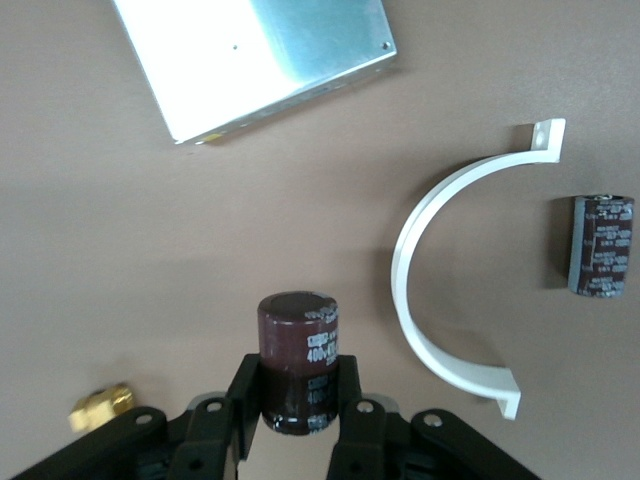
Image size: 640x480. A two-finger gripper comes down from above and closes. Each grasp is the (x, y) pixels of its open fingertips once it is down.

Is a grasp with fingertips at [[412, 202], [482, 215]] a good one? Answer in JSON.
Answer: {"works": false, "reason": "off_balance"}

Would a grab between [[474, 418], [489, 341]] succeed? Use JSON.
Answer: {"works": true}

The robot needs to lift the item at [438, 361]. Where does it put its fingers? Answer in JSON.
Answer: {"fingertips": [[375, 269], [419, 271]]}

